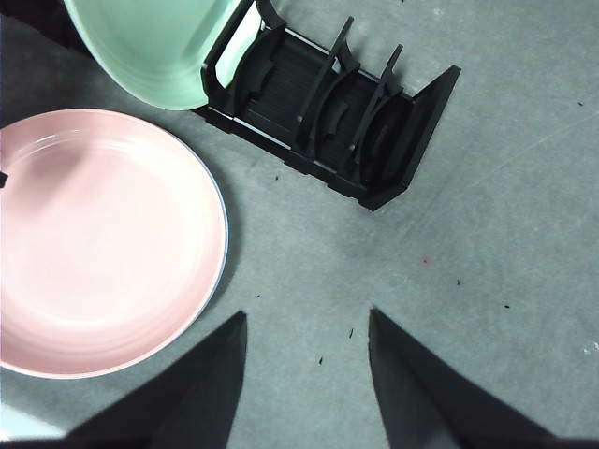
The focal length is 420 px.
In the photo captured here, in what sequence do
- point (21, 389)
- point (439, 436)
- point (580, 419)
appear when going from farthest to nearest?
point (580, 419), point (21, 389), point (439, 436)

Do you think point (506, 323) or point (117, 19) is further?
point (506, 323)

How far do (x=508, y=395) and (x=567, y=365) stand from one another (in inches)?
2.75

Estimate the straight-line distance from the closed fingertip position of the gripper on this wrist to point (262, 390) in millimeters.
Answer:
249

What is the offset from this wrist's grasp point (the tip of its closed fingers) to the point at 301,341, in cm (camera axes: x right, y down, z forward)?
(-0.5, 7.1, 23.5)

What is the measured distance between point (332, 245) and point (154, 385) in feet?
0.99

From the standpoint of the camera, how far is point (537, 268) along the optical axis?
415 millimetres

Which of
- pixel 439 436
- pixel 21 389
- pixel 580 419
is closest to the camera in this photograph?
pixel 439 436

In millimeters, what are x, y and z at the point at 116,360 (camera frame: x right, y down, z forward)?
(-139, 101, 310)

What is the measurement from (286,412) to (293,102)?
0.27 meters

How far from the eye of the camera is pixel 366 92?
1.321 ft

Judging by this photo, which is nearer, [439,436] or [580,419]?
[439,436]

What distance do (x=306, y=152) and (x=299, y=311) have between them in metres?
0.14

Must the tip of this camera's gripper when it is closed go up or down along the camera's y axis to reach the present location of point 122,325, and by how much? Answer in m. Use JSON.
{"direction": "down", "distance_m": 0.049}

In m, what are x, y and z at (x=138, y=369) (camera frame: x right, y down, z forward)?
(-0.131, 0.114, 0.330)

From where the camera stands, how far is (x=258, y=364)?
34.8 centimetres

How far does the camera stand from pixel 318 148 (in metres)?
0.38

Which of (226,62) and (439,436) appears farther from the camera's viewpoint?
(226,62)

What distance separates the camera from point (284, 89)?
0.40m

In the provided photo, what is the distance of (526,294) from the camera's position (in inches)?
16.02

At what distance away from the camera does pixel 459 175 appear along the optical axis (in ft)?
1.37

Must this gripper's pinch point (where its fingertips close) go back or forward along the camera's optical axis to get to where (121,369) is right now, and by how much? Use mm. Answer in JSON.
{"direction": "forward", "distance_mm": 183}

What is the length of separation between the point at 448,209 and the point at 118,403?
37.7 centimetres

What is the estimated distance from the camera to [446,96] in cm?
34.2

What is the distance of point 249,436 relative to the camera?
336 millimetres

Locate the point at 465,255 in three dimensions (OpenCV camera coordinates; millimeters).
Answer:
(151, 31, 403)

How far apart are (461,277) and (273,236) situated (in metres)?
0.18
